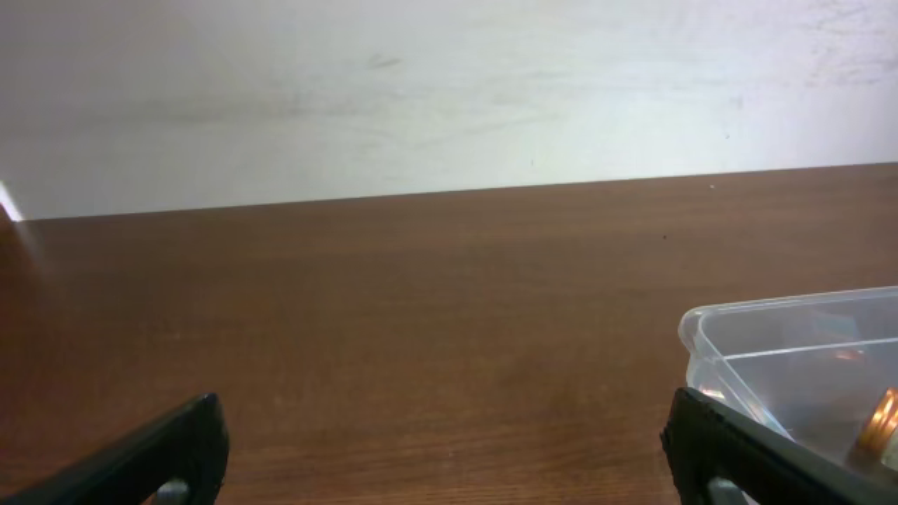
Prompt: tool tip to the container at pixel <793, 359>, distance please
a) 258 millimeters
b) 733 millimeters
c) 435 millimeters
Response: a

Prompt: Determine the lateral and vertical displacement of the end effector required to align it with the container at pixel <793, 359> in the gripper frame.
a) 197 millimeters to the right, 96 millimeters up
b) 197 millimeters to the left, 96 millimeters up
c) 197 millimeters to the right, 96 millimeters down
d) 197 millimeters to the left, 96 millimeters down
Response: c

